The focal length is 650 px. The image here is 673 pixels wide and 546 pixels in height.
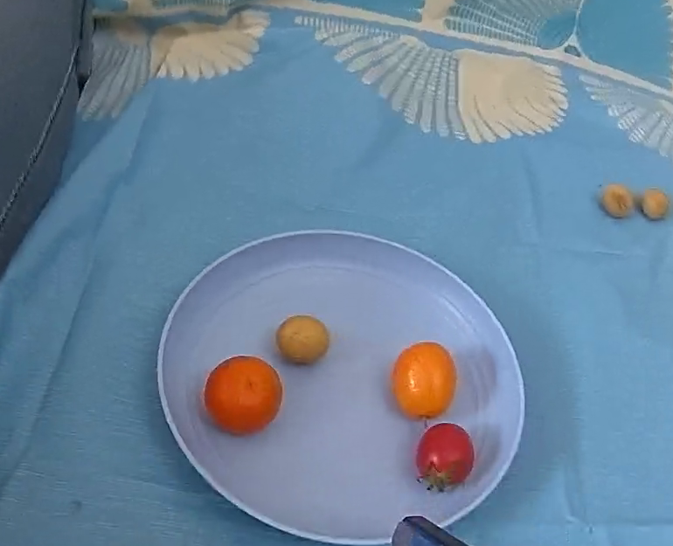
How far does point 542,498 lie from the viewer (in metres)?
0.32

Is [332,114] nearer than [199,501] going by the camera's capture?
No

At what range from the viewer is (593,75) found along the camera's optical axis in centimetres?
62.8

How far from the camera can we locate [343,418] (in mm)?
330

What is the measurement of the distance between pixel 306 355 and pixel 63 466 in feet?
0.45

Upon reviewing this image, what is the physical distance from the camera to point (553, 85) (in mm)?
603

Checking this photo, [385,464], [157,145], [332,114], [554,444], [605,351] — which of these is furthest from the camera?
[332,114]

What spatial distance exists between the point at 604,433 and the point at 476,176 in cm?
21.9

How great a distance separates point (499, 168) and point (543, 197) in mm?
42

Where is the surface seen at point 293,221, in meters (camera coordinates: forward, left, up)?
(0.431, 0.028, 0.034)

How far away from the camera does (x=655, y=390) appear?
38.3 centimetres

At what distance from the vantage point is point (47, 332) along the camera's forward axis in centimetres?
34.2

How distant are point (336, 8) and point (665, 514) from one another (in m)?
0.49

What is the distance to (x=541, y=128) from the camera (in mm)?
553

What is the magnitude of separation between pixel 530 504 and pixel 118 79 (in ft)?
1.51

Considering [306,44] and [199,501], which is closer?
[199,501]

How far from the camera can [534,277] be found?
0.43 metres

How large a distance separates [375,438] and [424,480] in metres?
0.04

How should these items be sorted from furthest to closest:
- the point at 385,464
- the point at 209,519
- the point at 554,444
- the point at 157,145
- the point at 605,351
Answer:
the point at 157,145, the point at 605,351, the point at 554,444, the point at 385,464, the point at 209,519

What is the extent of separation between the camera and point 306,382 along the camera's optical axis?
340 millimetres

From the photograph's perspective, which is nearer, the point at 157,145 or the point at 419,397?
the point at 419,397

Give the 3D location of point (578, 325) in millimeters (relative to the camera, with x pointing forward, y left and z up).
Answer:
(410, -161, -29)

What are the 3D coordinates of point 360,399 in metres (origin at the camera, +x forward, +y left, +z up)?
(0.339, -0.013, -0.066)
